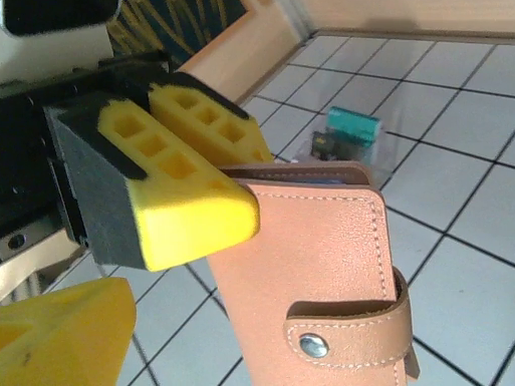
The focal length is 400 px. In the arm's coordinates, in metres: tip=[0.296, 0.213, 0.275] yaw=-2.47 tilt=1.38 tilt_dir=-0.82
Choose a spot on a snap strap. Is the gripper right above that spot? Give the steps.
Snap strap: pixel (344, 321)
Spot straight below the gripper: (388, 375)
Gap right in the image ~ -0.007 m
Gap up in the image ~ 0.011 m
Image right, in the arm's axes = (cos(yaw), sin(yaw)) = (cos(-2.47), sin(-2.47)) = (-0.783, -0.622)
Image up, in the arm's axes = (-sin(yaw), cos(yaw)) = (0.622, -0.783)
Move = gap right * image right + gap up * image up = -0.007 * (-0.783, -0.622) + 0.011 * (0.622, -0.783) = (0.012, -0.004) m
New position = tip + move = (0.296, 0.213) + (0.012, -0.004) = (0.308, 0.209) m
Distance to move = sqrt(0.012**2 + (-0.004)**2) = 0.013 m
Lined up (within 0.02 m)? 0.013 < 0.02, so yes
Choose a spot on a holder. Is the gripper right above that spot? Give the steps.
Holder: pixel (314, 246)
Spot straight below the gripper: (388, 375)
Gap right in the image ~ -0.008 m
Gap up in the image ~ 0.027 m
Image right, in the arm's axes = (cos(yaw), sin(yaw)) = (cos(-2.47), sin(-2.47)) = (-0.783, -0.622)
Image up, in the arm's axes = (-sin(yaw), cos(yaw)) = (0.622, -0.783)
Move = gap right * image right + gap up * image up = -0.008 * (-0.783, -0.622) + 0.027 * (0.622, -0.783) = (0.023, -0.016) m
New position = tip + move = (0.296, 0.213) + (0.023, -0.016) = (0.319, 0.197) m
Distance to move = sqrt(0.023**2 + (-0.016)**2) = 0.028 m
Lined up (within 0.02 m)? 0.028 >= 0.02, so no
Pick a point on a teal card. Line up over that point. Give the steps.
Teal card: pixel (352, 121)
Spot straight below the gripper: (388, 375)
Gap right in the image ~ -0.037 m
Gap up in the image ~ 0.340 m
Image right, in the arm's axes = (cos(yaw), sin(yaw)) = (cos(-2.47), sin(-2.47)) = (-0.783, -0.622)
Image up, in the arm's axes = (-sin(yaw), cos(yaw)) = (0.622, -0.783)
Move = gap right * image right + gap up * image up = -0.037 * (-0.783, -0.622) + 0.340 * (0.622, -0.783) = (0.240, -0.243) m
New position = tip + move = (0.296, 0.213) + (0.240, -0.243) = (0.536, -0.030) m
Distance to move = sqrt(0.240**2 + (-0.243)**2) = 0.342 m
Already lined up (within 0.02 m)? 0.342 >= 0.02, so no
